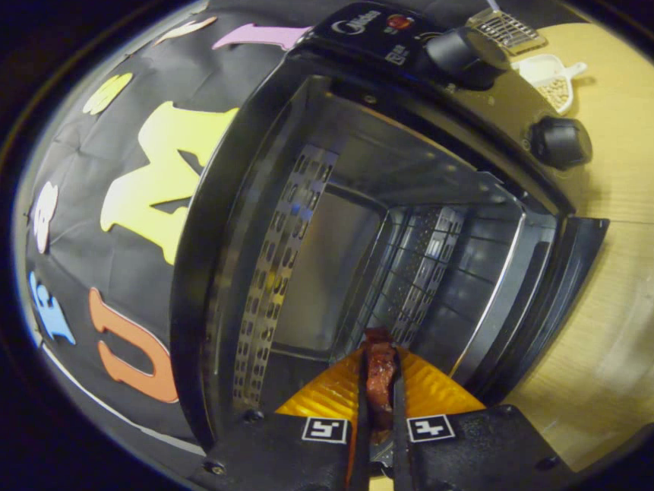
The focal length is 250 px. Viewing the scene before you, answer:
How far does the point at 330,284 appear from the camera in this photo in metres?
0.297

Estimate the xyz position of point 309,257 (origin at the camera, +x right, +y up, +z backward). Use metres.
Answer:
(-0.021, -0.016, -0.293)

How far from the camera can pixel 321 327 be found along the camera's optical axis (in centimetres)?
29.2

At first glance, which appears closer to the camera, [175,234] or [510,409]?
[510,409]

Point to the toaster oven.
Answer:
(314, 228)

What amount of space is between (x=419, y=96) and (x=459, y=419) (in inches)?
5.29

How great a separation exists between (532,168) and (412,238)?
0.143 meters

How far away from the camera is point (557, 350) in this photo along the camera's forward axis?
82 mm

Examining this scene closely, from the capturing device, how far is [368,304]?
0.248 meters

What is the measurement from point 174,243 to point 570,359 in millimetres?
554

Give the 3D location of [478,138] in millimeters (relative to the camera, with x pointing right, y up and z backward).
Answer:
(60, 53, -79)

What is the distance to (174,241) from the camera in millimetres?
403

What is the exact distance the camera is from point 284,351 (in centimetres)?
27.9

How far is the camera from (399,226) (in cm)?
24.6

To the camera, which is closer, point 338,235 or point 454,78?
point 454,78

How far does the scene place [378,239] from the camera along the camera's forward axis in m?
0.280

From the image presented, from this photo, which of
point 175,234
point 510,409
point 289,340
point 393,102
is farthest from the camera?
point 175,234

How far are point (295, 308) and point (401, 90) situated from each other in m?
0.277
